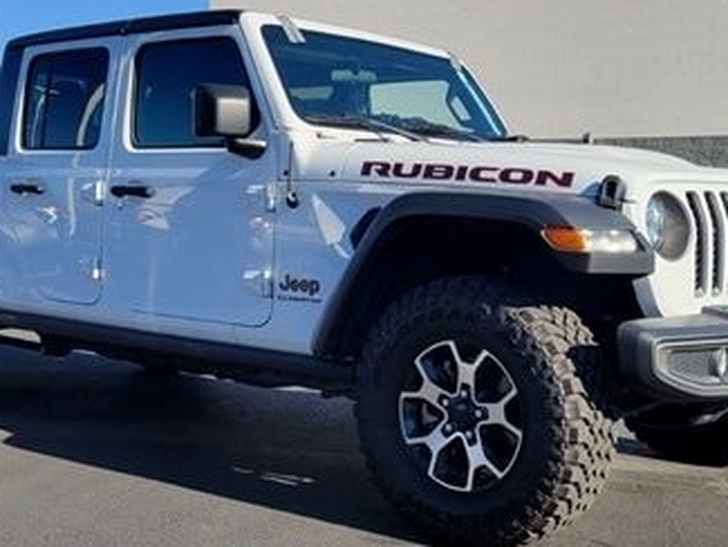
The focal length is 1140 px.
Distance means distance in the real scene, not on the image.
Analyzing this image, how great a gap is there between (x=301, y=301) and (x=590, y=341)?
3.91 ft

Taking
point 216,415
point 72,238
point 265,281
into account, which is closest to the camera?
point 265,281

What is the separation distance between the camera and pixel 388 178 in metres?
4.24

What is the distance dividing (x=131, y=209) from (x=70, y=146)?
697mm

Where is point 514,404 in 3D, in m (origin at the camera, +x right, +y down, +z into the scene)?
(0.52, 0.45, 3.96)

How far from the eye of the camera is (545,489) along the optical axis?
3827 millimetres

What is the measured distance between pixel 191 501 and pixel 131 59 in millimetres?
2117

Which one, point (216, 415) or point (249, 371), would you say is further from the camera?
point (216, 415)

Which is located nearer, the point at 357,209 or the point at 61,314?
the point at 357,209

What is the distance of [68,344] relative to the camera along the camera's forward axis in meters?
5.82

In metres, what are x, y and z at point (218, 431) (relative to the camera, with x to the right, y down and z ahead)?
(-0.78, 0.84, 6.08)

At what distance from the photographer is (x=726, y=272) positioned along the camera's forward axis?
4221mm

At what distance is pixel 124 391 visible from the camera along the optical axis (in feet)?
23.7

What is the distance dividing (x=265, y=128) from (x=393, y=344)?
1.13 metres

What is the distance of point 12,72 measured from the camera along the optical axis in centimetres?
607

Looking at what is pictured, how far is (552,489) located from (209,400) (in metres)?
3.51

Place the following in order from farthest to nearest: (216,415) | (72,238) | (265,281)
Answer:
(216,415), (72,238), (265,281)

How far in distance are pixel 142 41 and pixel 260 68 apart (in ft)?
2.87

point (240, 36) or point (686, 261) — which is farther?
point (240, 36)

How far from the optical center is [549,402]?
12.4 feet

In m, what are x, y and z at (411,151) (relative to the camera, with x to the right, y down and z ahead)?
(0.18, -0.46, 4.33)

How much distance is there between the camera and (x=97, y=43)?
5.62m

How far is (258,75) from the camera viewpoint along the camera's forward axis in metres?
4.80
